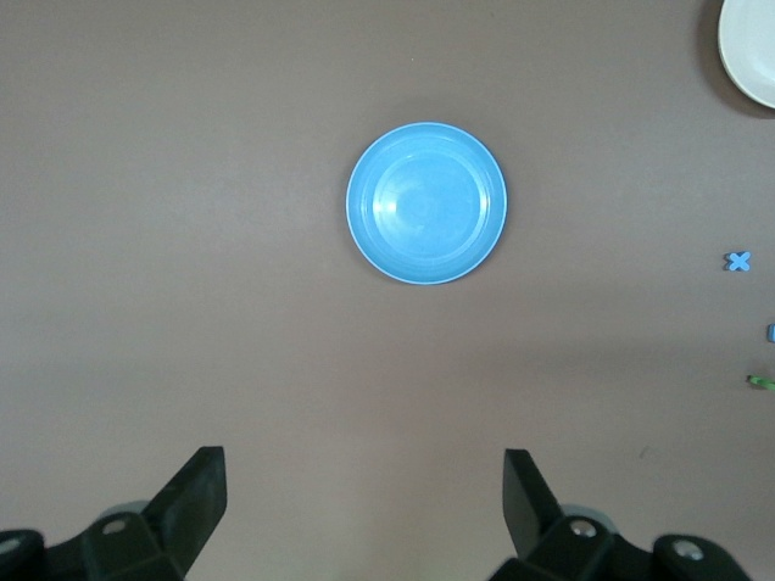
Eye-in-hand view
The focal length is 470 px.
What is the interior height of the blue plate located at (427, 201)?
1.8 centimeters
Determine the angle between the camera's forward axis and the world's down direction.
7 deg
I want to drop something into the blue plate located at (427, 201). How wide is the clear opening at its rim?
18.7 centimeters
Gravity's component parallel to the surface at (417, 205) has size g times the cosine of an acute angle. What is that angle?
88 deg
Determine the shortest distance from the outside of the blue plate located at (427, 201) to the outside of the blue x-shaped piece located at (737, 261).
29.1 centimeters
